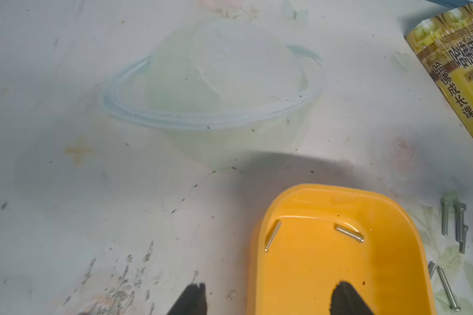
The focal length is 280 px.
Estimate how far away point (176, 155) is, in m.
0.277
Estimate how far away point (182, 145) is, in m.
0.284
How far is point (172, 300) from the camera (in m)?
0.235
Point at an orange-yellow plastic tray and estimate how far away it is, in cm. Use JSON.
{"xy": [314, 257], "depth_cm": 29.1}
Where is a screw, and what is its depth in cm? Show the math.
Pixel: (446, 203)
Opposite edges: (445, 200), (445, 235)
Span in pixels = 235 - 200 = 35 px
Actual span ≈ 4.4 cm
Distance = focal length · actual span / span in pixels = 280 · 4.4 / 35 = 35.2 cm
